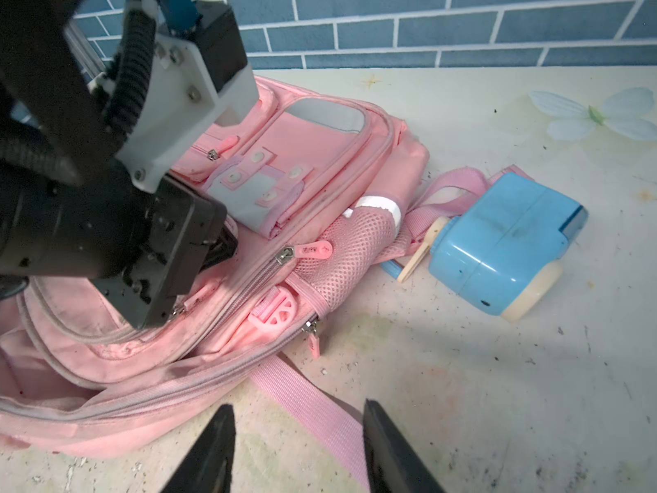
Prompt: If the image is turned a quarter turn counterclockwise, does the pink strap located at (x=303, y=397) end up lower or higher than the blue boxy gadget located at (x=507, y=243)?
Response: lower

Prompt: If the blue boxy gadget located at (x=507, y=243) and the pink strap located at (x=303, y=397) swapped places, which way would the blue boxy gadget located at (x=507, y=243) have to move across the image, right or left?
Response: left

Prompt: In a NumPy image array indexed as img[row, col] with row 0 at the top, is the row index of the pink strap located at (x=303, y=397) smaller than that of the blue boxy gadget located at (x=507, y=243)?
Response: no

